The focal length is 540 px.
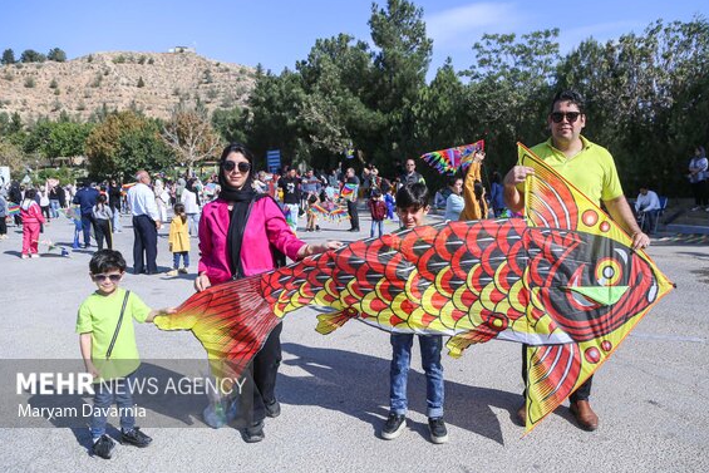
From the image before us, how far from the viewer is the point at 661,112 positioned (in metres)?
16.6

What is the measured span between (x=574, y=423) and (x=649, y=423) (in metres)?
0.50

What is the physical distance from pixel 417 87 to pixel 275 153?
9.29 m

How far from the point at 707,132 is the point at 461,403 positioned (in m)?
15.5

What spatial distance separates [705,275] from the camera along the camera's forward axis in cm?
830

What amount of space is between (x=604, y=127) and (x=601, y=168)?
50.2 feet

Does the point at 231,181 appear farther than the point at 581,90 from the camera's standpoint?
No

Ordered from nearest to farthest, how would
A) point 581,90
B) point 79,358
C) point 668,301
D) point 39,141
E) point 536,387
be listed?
1. point 536,387
2. point 79,358
3. point 668,301
4. point 581,90
5. point 39,141

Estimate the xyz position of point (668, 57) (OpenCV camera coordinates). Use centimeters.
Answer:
(970, -555, 1648)

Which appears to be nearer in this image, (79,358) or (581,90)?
(79,358)

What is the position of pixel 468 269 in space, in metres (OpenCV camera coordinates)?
(0.74, 0.21, 3.46)

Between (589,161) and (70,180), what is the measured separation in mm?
54585

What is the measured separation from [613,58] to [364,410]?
1734cm

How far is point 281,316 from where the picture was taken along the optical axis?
143 inches

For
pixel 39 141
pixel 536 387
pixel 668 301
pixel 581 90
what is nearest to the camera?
pixel 536 387

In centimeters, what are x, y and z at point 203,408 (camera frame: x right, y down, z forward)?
(-121, 138, 431)

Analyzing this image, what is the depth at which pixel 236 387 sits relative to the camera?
12.7ft

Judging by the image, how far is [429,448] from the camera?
351cm

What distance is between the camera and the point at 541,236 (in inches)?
136

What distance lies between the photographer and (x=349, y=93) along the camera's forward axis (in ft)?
104

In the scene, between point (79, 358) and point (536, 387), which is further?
point (79, 358)

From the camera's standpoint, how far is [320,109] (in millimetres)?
32003

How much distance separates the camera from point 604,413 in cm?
386
